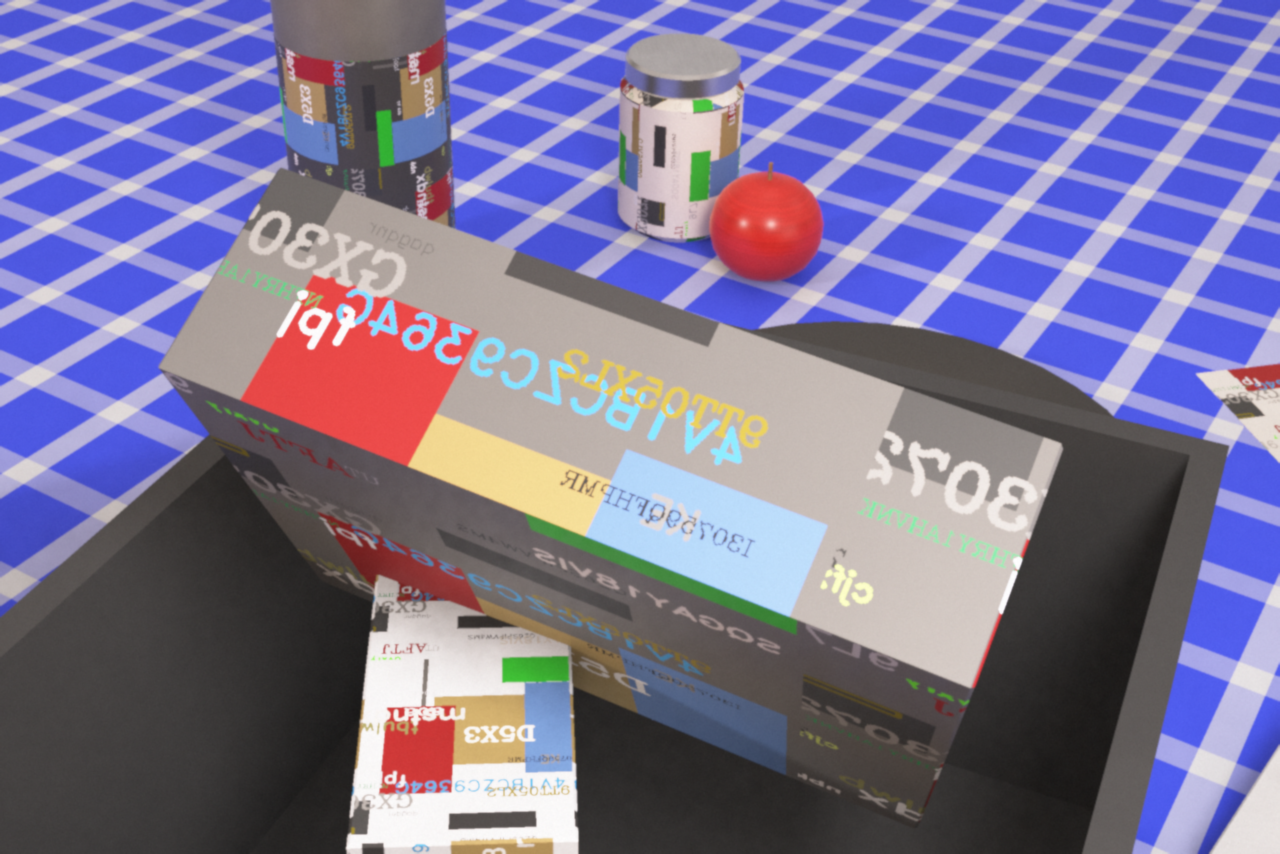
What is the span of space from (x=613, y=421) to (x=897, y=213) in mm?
682

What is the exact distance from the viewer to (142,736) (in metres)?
0.513

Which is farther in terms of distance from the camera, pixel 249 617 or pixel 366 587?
pixel 249 617

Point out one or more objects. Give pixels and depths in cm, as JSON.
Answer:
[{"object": "box", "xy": [619, 484], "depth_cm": 37.4}]

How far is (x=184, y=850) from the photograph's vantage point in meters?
0.554

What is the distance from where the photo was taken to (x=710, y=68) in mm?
938

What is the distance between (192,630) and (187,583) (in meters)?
0.019

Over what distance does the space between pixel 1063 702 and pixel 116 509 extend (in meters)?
0.435

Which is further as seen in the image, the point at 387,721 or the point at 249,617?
the point at 249,617

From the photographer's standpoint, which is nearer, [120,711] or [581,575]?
[581,575]

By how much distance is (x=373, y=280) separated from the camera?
0.401 m

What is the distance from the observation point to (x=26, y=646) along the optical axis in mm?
449

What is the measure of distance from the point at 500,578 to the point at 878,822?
0.811 feet

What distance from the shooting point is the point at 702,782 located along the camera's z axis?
632 mm

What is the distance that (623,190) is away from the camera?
98.8 cm

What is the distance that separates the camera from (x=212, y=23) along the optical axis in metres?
1.258

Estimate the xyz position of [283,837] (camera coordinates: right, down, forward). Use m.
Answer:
(-0.131, 0.151, 0.605)

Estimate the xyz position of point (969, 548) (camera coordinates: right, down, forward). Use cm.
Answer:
(7.2, 2.7, 36.1)
